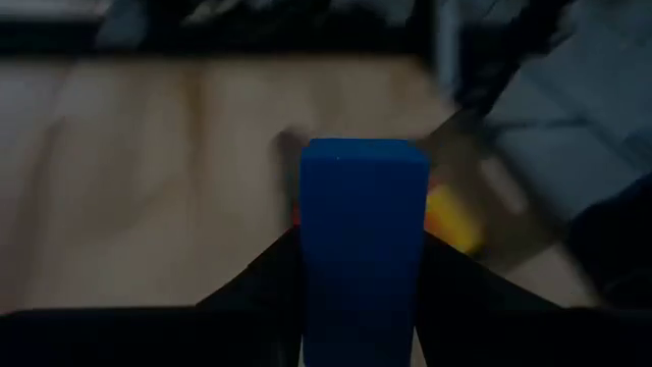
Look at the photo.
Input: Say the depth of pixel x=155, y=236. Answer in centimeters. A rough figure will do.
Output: ~27 centimeters
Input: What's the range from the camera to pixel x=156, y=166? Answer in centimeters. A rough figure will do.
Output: ~31 centimeters
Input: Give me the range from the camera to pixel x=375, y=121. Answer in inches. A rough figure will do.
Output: ~16 inches
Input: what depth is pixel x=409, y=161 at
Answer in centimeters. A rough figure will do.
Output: ~8 centimeters
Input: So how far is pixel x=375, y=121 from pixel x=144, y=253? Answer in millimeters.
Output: ~279 millimeters
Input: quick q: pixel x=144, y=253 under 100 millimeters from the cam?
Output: No
